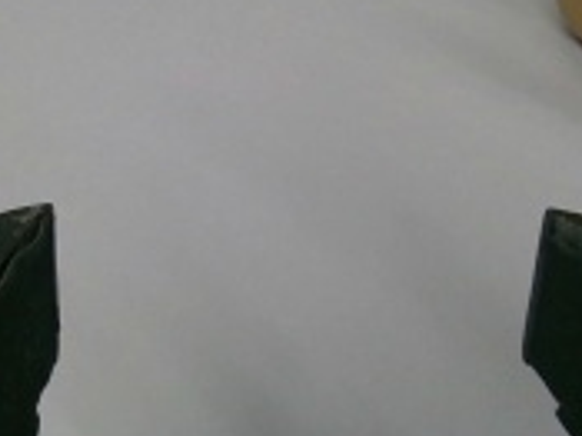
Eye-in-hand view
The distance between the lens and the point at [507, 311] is 0.18 m.
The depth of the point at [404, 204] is 0.20 m.
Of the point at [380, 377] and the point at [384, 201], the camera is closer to the point at [380, 377].
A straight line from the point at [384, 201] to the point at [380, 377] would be 0.05 m long.
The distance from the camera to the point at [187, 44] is 0.25 m.
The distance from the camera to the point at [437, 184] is 0.20 m.
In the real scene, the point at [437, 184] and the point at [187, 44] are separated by 0.10 m, point to point.
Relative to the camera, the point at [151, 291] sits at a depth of 0.19 m.
